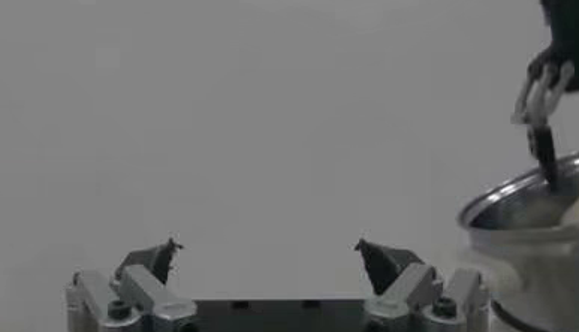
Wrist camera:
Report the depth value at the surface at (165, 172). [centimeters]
Roughly 64.3 centimeters from the viewpoint.
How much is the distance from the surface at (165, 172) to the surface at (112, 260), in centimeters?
Roughly 13.6 centimeters.
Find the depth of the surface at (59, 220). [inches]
Estimated at 25.0 inches.
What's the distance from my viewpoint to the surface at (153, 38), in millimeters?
Its depth is about 635 millimeters.
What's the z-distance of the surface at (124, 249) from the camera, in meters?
That's 0.642 meters.
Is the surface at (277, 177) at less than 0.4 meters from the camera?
No.
